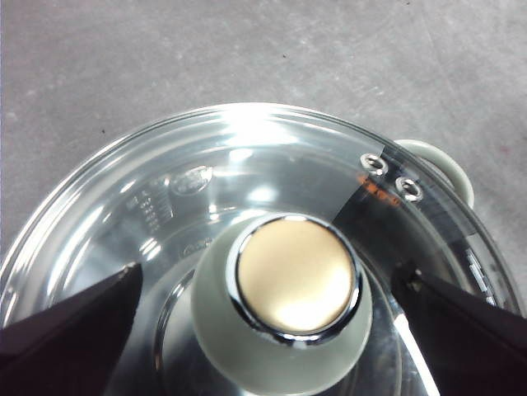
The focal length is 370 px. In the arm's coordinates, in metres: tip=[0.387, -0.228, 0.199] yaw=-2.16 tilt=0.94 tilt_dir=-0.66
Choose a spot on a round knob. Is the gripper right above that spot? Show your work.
Round knob: at (285, 308)
Spot straight below the gripper: (269, 274)
Offset right in the image ~ 0.005 m
Offset up in the image ~ -0.013 m
Image right, in the arm's axes = (cos(yaw), sin(yaw)) = (cos(-2.16), sin(-2.16)) = (-0.556, -0.831)
Image up, in the arm's axes = (-sin(yaw), cos(yaw)) = (0.831, -0.556)
Move = offset right * image right + offset up * image up = 0.005 * (-0.556, -0.831) + (-0.013) * (0.831, -0.556) = (-0.014, 0.003) m
Target = tip + move = (0.387, -0.228) + (-0.014, 0.003) = (0.373, -0.225) m
Length of the move = sqrt((-0.014)**2 + 0.003**2) = 0.014 m
Lined up (within 0.02 m)? 0.014 < 0.02, so yes
